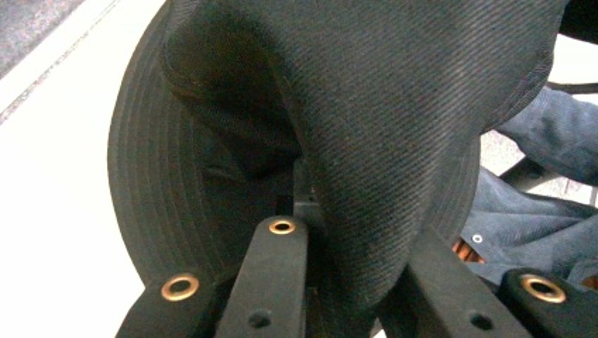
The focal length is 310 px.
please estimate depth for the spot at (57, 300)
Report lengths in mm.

366 mm.

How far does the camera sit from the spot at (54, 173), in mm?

416 mm.

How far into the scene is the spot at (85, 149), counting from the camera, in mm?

433 mm.

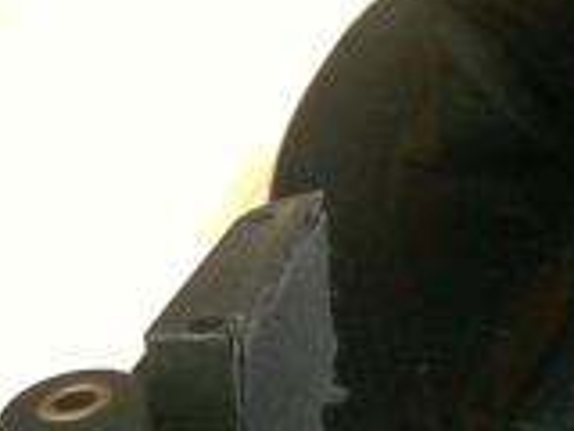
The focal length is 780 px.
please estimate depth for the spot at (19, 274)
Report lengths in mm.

459 mm.

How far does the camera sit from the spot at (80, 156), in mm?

477 mm.

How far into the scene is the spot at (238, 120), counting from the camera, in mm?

469 mm.

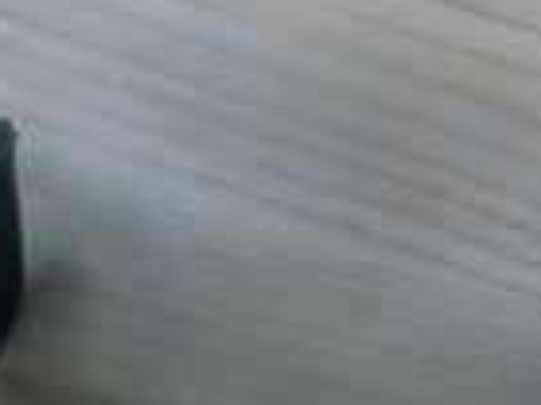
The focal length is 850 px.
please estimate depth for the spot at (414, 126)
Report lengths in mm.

131 mm.

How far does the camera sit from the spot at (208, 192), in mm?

126 mm.

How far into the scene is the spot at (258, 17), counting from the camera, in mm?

138 mm.

